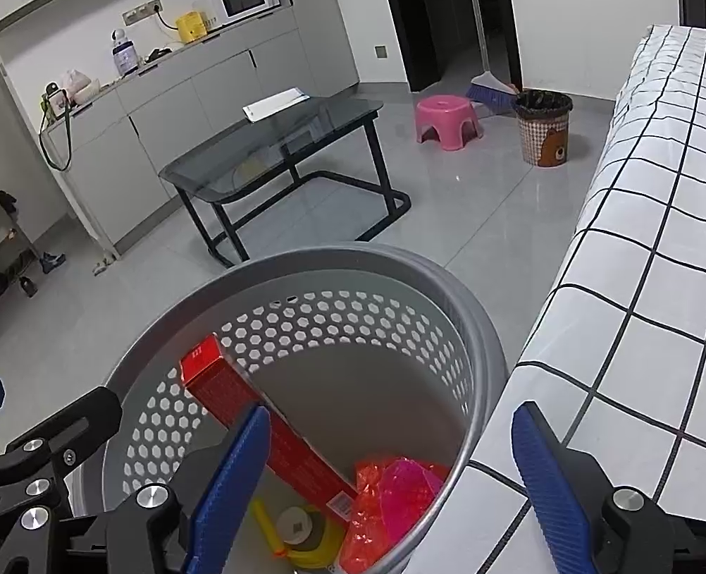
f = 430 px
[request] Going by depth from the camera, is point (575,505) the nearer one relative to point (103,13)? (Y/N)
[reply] Y
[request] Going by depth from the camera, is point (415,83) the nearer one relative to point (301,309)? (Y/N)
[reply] N
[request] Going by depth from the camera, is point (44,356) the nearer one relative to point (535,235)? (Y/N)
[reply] N
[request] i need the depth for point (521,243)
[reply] about 4.4 ft
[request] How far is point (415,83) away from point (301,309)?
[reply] about 9.2 ft
